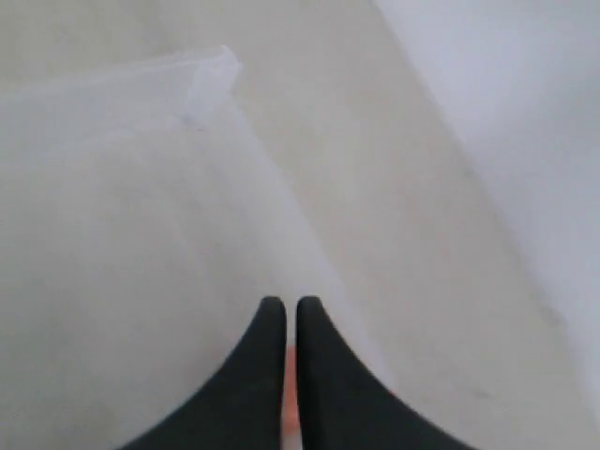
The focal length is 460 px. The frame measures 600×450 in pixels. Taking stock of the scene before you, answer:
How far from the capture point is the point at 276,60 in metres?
0.427

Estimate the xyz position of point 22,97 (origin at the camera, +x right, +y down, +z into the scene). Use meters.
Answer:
(-0.138, -0.054, 0.233)

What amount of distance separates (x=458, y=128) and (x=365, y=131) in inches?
4.36

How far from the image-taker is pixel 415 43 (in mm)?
497

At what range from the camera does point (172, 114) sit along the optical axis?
34.0 centimetres

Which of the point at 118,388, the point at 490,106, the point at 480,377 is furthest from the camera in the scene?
the point at 490,106

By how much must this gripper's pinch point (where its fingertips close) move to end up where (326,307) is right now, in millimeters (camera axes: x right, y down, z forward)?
(21, 40, 209)

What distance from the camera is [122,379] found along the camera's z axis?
0.823 feet

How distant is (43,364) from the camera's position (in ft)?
0.781

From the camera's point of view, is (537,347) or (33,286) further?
(537,347)

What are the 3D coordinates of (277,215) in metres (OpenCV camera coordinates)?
(-0.015, 0.007, 0.346)

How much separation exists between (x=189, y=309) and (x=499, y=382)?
0.257 metres

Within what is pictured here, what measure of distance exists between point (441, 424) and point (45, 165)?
318 millimetres

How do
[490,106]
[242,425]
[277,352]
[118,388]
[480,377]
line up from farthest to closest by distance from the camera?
1. [490,106]
2. [480,377]
3. [118,388]
4. [277,352]
5. [242,425]

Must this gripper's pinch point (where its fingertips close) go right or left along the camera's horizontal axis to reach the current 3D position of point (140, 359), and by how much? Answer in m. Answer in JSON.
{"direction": "left", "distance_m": 0.088}

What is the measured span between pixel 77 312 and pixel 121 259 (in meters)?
0.039

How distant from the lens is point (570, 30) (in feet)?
1.223

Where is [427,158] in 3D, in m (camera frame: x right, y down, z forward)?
(0.126, -0.046, 0.455)

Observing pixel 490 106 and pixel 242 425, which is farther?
pixel 490 106

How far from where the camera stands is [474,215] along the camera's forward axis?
44.9cm

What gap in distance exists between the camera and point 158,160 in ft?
1.062

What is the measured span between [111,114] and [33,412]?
0.573 ft

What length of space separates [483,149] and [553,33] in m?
0.118

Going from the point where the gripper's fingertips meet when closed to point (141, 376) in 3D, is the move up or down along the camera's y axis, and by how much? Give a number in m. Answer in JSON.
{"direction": "down", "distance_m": 0.062}

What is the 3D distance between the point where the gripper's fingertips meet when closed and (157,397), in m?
0.171

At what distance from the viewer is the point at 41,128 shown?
27.2cm

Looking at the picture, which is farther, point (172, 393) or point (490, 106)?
point (490, 106)
